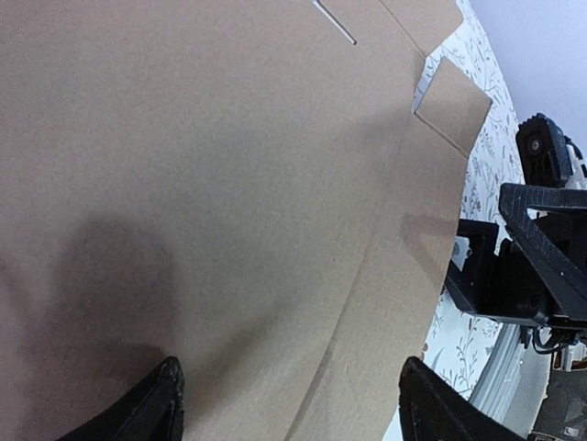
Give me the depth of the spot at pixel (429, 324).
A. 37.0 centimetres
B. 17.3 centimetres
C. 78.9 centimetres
B
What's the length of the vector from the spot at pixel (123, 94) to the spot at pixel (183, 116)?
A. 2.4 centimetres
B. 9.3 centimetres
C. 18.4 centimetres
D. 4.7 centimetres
A
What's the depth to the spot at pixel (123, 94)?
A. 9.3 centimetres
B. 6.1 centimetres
A
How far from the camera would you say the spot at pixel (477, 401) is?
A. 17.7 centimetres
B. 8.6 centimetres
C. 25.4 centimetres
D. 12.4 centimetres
C
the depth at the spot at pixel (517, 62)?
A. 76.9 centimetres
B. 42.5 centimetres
B
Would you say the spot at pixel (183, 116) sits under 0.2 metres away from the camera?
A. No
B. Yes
B
